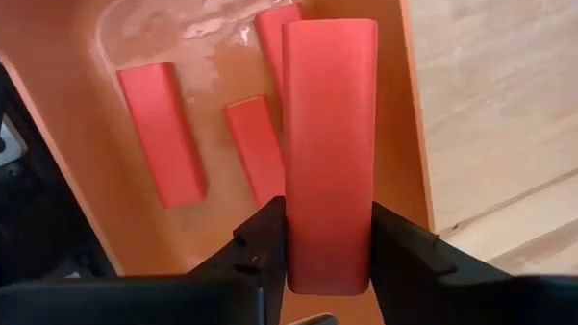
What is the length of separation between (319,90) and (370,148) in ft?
0.066

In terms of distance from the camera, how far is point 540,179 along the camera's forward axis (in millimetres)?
240

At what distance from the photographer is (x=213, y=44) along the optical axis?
0.552 ft

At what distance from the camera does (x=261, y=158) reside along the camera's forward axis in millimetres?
179

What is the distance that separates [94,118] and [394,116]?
138 millimetres

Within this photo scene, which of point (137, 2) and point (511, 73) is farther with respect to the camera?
point (511, 73)

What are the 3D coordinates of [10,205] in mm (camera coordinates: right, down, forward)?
(-116, 18, 131)

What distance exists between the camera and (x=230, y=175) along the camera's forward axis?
0.191 meters

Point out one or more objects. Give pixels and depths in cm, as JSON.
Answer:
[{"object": "red block", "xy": [330, 150], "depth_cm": 8.2}, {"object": "orange tray", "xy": [119, 223], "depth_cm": 14.6}]

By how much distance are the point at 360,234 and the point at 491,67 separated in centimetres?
18.7

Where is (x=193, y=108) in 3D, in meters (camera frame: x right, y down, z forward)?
(-0.053, -0.030, 0.175)

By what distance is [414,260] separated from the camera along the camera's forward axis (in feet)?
0.213

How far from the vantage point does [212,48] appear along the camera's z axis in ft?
0.554

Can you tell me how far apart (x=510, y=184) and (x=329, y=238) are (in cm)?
22.0

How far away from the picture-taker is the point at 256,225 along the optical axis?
0.268 ft

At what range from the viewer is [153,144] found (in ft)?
0.520

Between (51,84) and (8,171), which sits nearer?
(51,84)

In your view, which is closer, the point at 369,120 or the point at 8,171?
the point at 369,120
